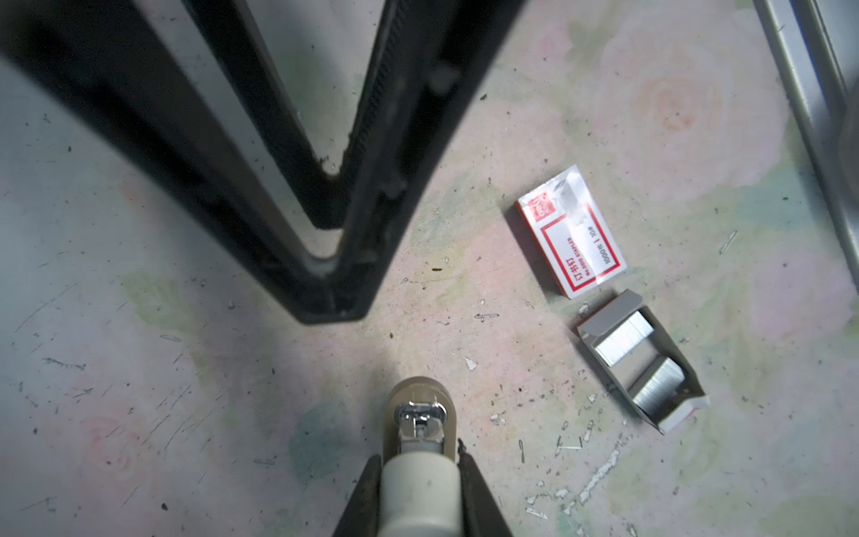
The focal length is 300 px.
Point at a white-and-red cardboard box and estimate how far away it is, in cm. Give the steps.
Location: (574, 240)
Endpoints: (545, 182), (597, 285)
Apparent span = √((597 - 545)² + (285 - 182)²) = 115 px
Physical span ≈ 5.1 cm
Depth = focal length × physical span / apparent span = 300 × 5.1 / 115 = 13.3 cm
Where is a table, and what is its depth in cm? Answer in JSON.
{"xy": [139, 372], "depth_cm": 17.6}
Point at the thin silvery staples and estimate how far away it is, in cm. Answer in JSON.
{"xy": [623, 343], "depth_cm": 15.0}
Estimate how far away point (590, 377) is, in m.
0.16
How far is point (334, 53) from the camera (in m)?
0.15
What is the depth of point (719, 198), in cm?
14.7
